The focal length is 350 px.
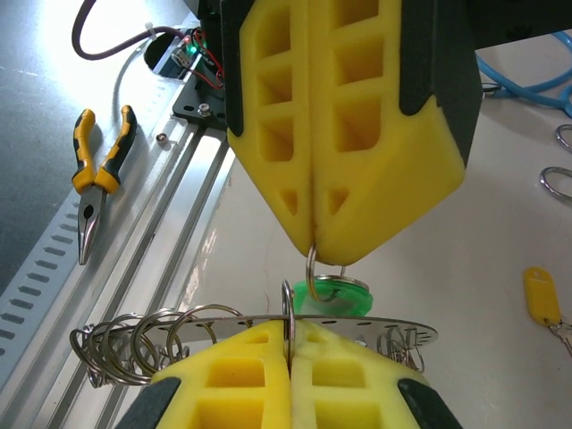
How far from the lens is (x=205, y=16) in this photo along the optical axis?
0.32m

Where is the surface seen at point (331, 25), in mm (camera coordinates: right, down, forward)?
(10, -38, 71)

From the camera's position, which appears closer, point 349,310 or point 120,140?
point 349,310

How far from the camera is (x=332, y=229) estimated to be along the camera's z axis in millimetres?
74

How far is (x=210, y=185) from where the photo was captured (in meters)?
0.32

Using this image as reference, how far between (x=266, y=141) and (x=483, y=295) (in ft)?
0.86

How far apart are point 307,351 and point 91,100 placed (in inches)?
14.95

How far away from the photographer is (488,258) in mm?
290

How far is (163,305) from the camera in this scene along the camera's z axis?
263 mm

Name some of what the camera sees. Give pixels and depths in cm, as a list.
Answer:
- green-headed key (338, 295): 11.1 cm

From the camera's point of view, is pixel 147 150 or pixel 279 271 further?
pixel 147 150

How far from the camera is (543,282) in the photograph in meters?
0.28

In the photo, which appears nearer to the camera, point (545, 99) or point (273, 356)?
point (273, 356)

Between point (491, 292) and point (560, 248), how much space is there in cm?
8.3

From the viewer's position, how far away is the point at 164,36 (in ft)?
1.36

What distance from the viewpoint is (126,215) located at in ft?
0.97

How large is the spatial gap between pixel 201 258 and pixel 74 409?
128 mm

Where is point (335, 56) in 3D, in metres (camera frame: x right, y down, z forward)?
(0.010, -0.032, 0.071)
